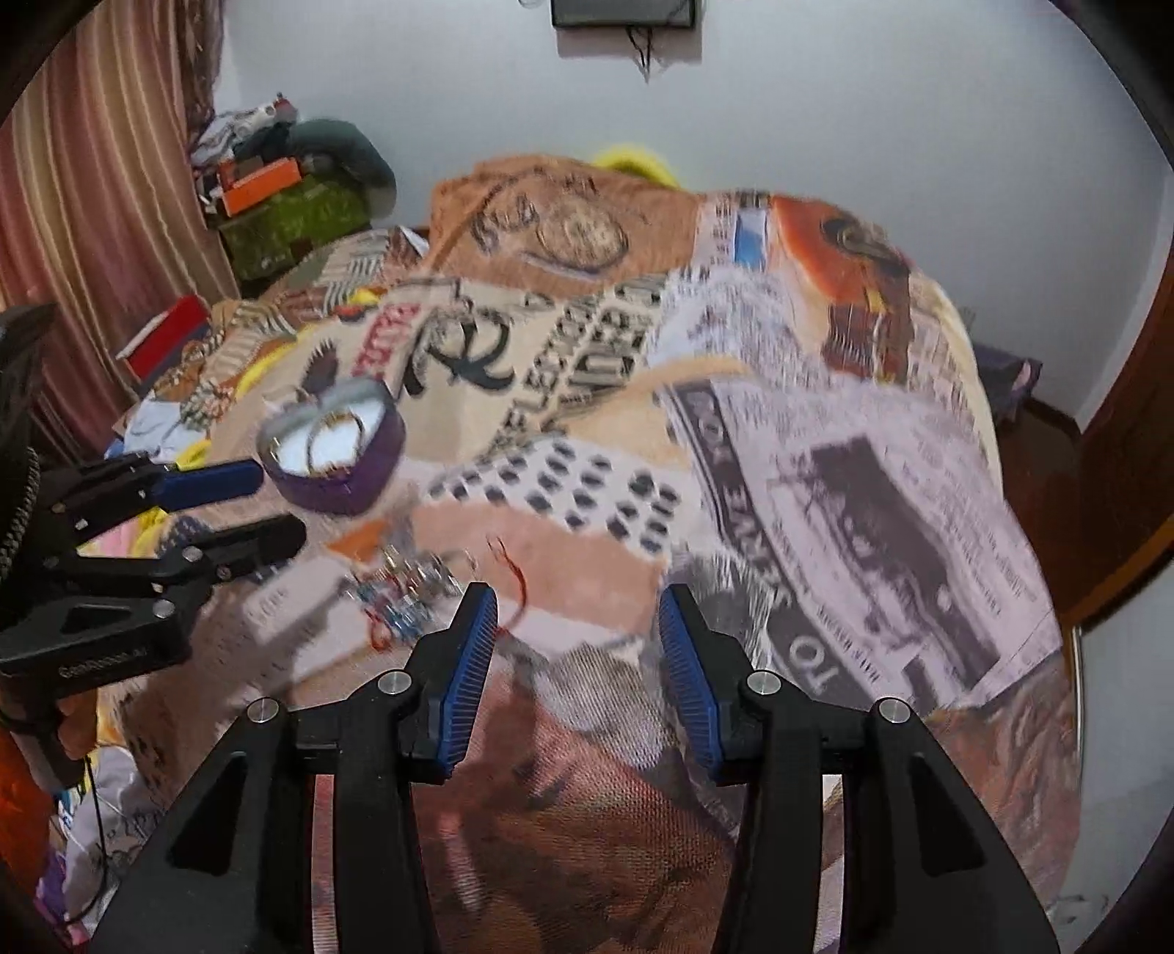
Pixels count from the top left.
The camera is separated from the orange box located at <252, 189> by 95 centimetres.
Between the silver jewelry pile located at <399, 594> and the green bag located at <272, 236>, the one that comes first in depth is the silver jewelry pile.
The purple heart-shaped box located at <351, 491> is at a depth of 24 centimetres.
